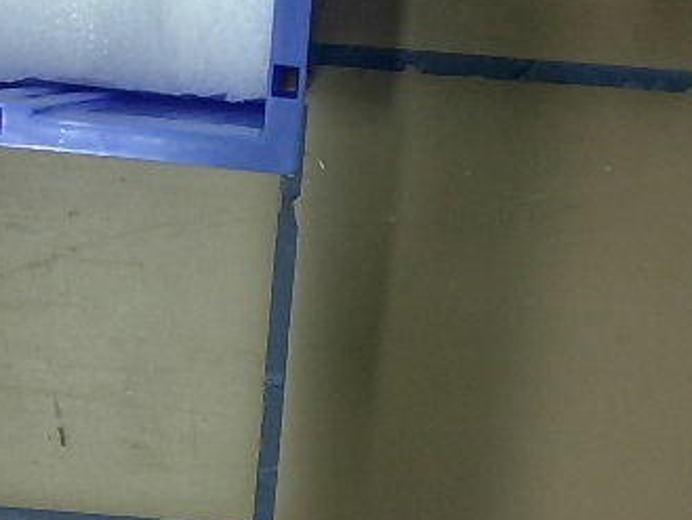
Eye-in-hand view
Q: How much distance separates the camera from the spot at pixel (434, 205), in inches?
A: In this image, the depth of the spot at pixel (434, 205) is roughly 17.8 inches.
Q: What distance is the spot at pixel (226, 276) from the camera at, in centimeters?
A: In this image, the depth of the spot at pixel (226, 276) is roughly 45.5 centimeters.
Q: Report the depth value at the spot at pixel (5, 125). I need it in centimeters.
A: From the viewpoint of this photo, the spot at pixel (5, 125) is 30.6 centimeters away.
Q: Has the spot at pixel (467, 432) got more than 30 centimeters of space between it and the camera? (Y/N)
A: Y
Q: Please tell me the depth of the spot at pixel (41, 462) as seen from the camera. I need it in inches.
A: The z-distance from the camera to the spot at pixel (41, 462) is 18.5 inches.
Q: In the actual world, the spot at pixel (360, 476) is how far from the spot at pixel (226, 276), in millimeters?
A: The spot at pixel (226, 276) lies at a distance from the spot at pixel (360, 476) of about 119 millimeters.
